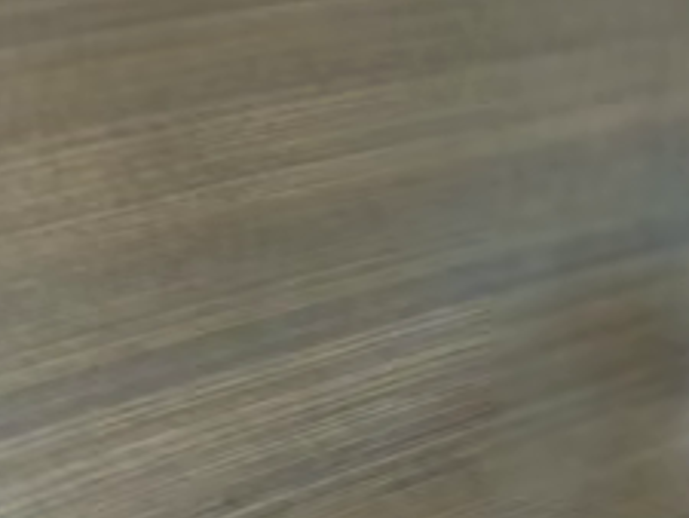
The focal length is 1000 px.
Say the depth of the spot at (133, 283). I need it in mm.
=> Approximately 322 millimetres.
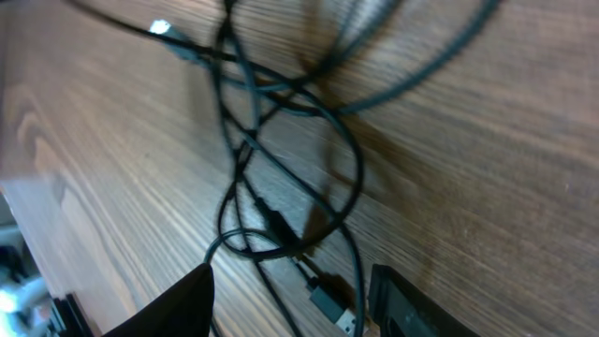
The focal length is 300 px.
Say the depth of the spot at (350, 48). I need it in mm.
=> Approximately 142 millimetres.
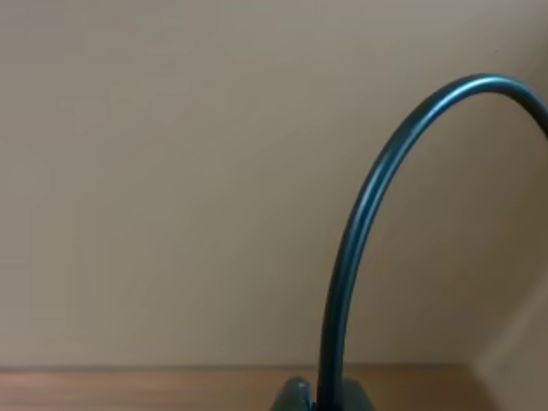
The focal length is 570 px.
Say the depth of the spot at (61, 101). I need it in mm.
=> Approximately 409 millimetres.
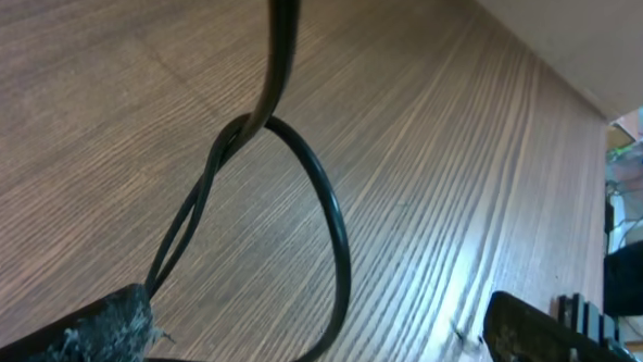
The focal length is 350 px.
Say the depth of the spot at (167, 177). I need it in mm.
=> Approximately 237 millimetres.
